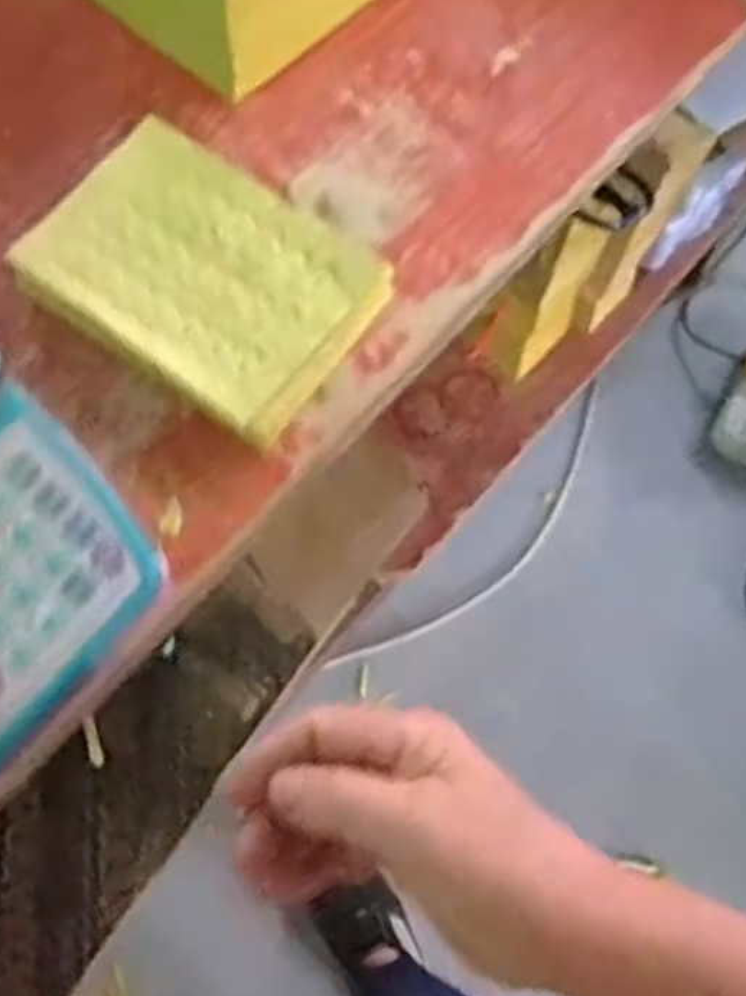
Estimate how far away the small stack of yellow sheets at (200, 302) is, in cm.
53.4
